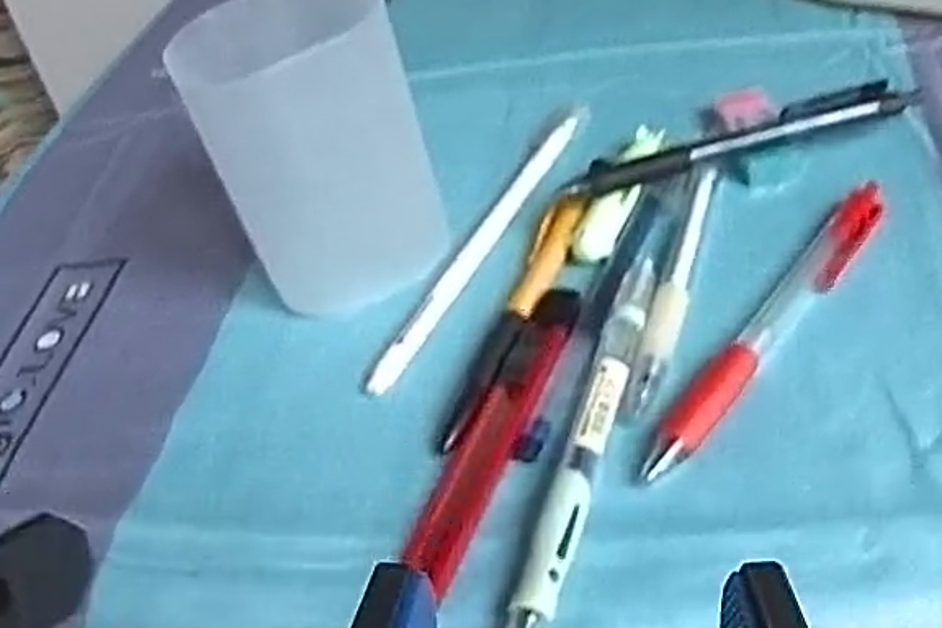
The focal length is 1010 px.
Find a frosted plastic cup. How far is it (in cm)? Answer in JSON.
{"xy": [290, 79], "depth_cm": 27.4}
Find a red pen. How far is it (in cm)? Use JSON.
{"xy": [862, 211], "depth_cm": 31.7}
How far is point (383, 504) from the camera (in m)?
0.273
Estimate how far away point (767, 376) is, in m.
0.283
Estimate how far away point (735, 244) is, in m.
0.325
